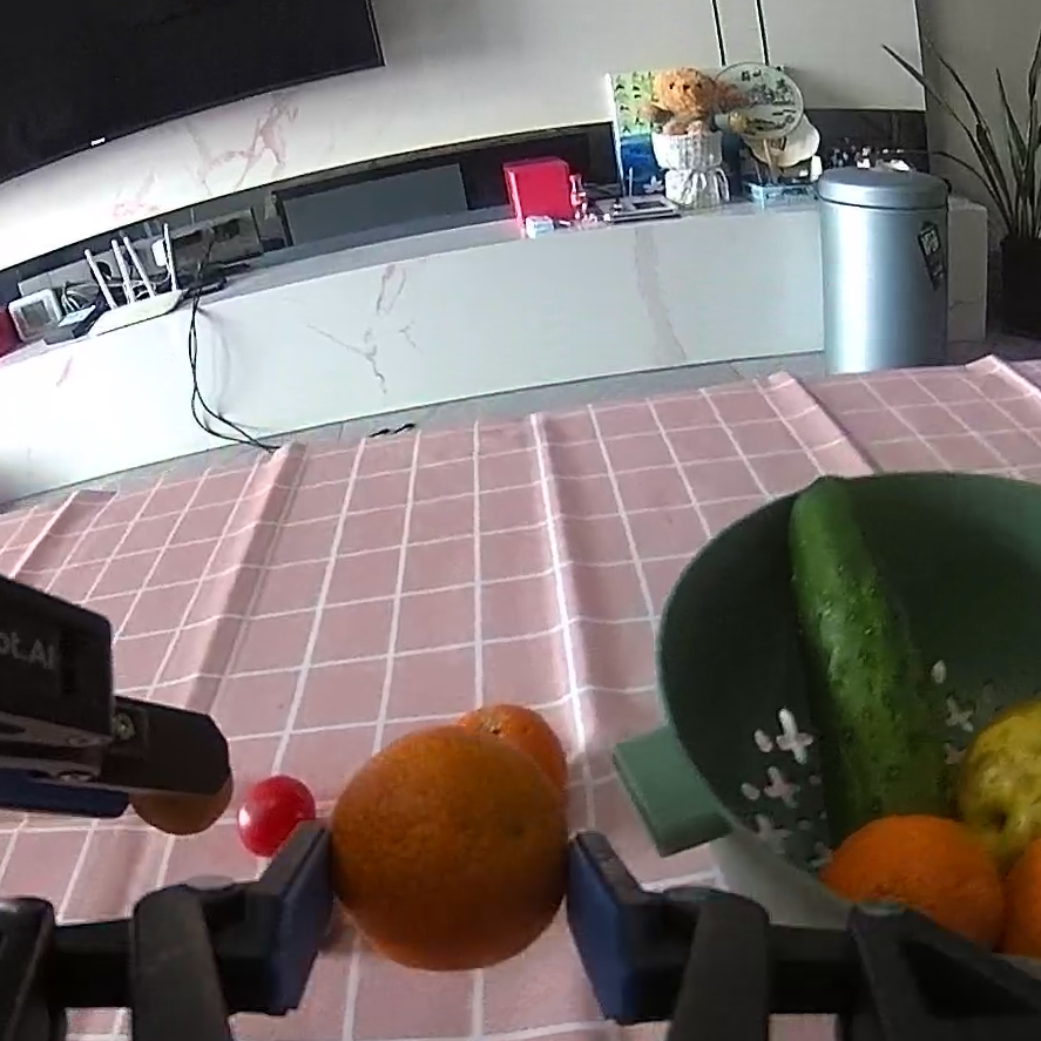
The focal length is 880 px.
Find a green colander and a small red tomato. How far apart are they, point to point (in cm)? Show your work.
Green colander: at (1023, 589), depth ≈ 26.3 cm
Small red tomato: at (261, 812), depth ≈ 28.8 cm
Gap in the image plane ≈ 27.7 cm
Depth gap = 28.8 - 26.3 = 2.5 cm
Straight-line distance = sqrt(gap in the image plane^2 + depth gap^2) = sqrt(27.7^2 + 2.5^2) = 27.8 cm
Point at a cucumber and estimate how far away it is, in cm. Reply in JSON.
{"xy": [879, 732], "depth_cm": 21.4}
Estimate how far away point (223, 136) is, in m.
1.581
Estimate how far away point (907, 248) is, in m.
1.245
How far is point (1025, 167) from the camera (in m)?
1.383
